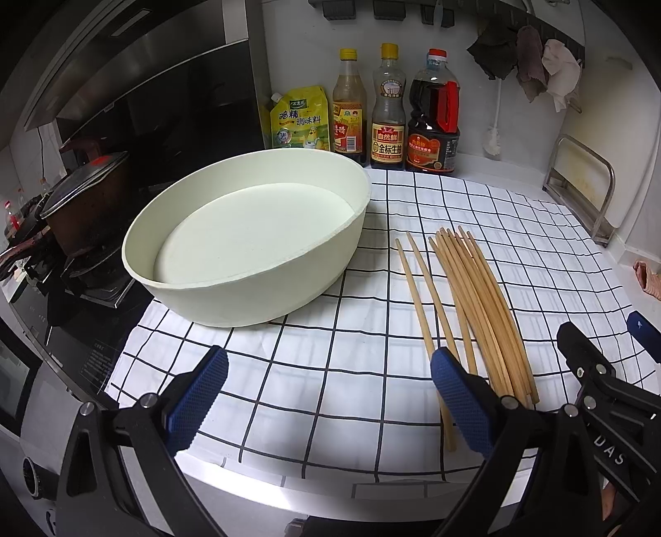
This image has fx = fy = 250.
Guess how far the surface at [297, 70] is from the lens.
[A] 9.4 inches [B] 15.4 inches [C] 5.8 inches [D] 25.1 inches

[B]

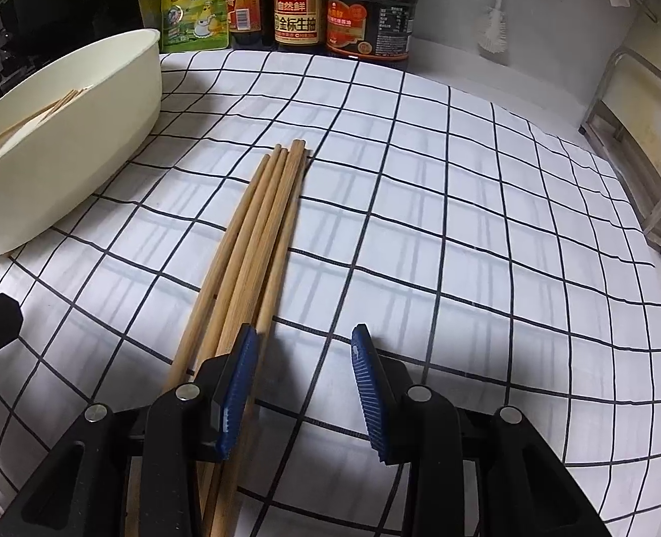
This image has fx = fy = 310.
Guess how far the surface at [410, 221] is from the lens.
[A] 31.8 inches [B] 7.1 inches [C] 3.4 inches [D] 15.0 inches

[B]

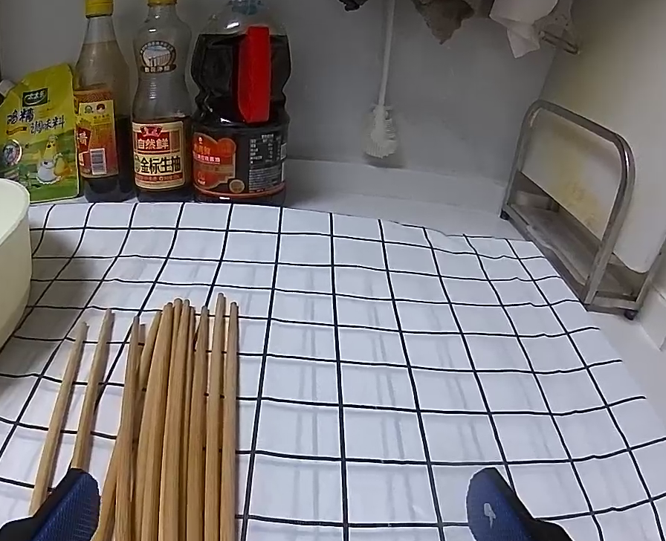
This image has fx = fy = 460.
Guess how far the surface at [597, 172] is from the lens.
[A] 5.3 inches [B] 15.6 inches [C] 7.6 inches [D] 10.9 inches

[B]

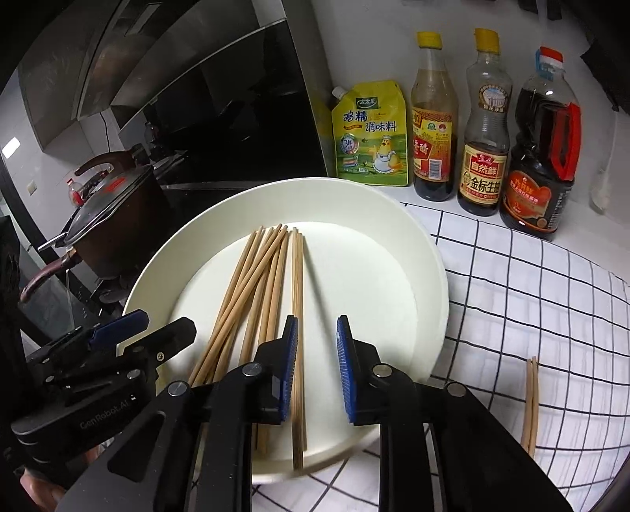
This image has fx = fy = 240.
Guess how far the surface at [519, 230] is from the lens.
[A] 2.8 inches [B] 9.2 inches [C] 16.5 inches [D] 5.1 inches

[B]

